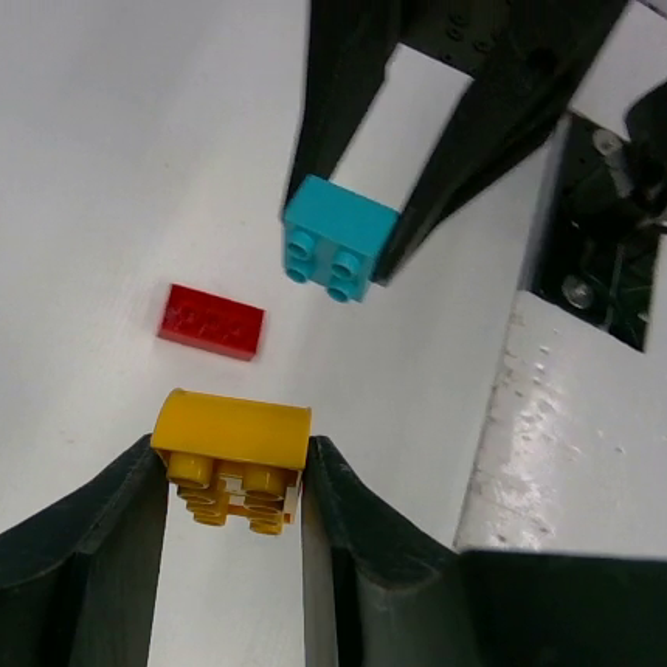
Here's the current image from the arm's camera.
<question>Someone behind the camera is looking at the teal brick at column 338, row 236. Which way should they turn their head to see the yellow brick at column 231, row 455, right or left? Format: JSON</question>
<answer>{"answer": "left"}</answer>
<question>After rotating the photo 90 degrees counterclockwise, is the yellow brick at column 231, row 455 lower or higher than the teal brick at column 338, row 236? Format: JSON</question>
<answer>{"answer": "lower"}</answer>
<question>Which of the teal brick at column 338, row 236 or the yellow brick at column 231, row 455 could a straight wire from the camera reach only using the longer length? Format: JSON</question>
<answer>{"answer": "the teal brick"}</answer>
